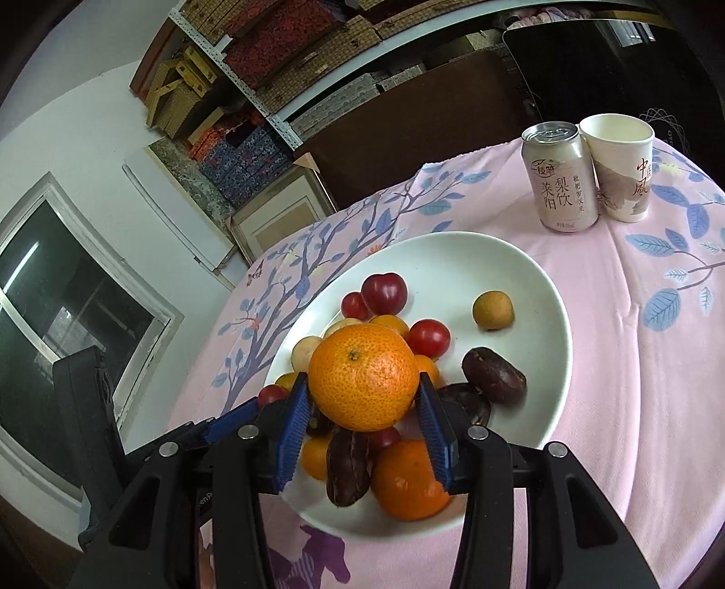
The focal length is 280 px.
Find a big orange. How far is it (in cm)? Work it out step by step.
Position in the image: (363, 373)
Edge pixels: (313, 353), (412, 398)
Apparent size = √((412 − 313)² + (398 − 353)²) = 109 px
Real size ≈ 4.5 cm
Depth = focal length × real size / apparent size = 280 × 4.5 / 109 = 11.6 cm
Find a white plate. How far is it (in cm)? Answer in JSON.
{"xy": [449, 268], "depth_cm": 24.2}
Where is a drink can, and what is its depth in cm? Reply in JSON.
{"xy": [557, 158], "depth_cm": 15.3}
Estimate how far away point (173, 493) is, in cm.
4.6
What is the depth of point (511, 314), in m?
0.172
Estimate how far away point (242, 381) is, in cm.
35.0
